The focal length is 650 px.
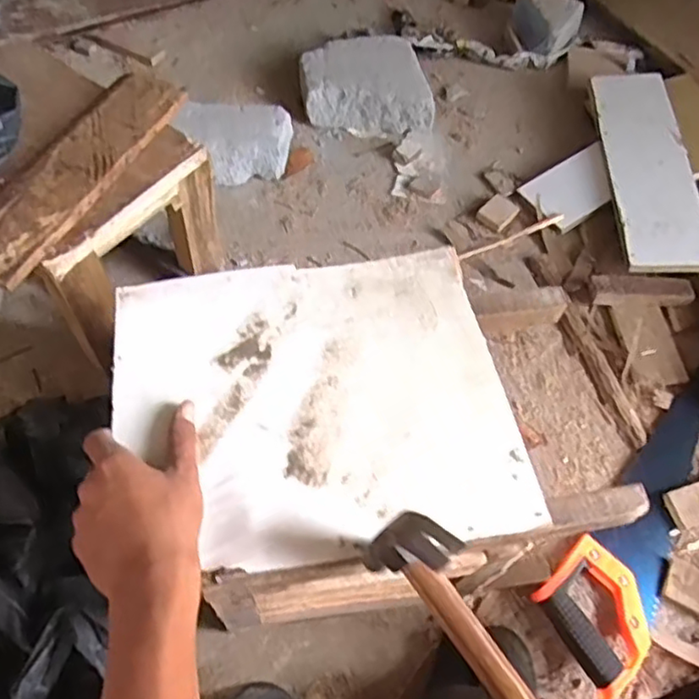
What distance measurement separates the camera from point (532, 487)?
0.485m

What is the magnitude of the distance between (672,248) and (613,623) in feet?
1.681

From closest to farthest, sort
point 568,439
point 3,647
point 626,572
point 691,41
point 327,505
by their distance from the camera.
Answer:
1. point 327,505
2. point 3,647
3. point 626,572
4. point 568,439
5. point 691,41

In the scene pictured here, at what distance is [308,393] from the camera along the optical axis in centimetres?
52.0

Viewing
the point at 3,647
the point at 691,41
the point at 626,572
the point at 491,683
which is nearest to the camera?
the point at 491,683

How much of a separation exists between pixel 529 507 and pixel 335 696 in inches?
13.03

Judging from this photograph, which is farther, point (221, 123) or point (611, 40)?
point (611, 40)

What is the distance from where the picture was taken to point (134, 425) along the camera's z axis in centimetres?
49.9

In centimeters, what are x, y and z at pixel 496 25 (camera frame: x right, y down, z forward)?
(27.6, -60.8, 121.2)

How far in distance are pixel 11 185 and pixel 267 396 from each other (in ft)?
1.269

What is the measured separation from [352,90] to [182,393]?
0.702 meters

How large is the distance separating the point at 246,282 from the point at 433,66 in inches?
30.42

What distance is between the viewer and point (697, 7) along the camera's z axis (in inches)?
48.55

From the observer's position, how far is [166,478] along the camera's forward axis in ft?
1.440

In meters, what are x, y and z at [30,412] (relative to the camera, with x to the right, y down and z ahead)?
(-0.303, 0.060, 0.615)

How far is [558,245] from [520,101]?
335mm

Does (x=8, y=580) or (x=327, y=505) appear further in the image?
(x=8, y=580)

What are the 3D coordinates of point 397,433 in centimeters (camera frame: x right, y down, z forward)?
(3.8, 6.6, 50.9)

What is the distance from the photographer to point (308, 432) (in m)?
0.502

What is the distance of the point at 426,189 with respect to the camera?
1.010 meters

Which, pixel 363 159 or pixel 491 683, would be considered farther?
pixel 363 159

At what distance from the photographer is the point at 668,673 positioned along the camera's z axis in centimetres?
69.2

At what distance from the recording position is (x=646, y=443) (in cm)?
80.1
